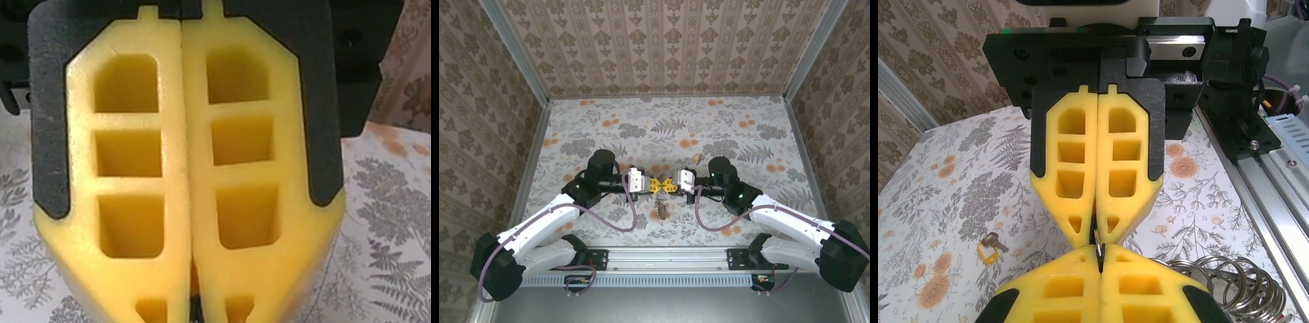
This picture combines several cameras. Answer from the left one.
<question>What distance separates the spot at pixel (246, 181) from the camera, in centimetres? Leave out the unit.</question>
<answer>9.0</answer>
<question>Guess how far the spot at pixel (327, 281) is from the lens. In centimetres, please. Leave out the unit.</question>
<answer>44.3</answer>
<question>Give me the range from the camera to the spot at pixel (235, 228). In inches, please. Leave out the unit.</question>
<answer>3.8</answer>
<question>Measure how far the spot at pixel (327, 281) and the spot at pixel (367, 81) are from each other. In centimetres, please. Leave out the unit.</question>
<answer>32.7</answer>
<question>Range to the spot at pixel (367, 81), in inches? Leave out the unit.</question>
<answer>5.6</answer>
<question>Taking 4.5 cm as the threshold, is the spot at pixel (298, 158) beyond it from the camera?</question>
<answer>Yes</answer>
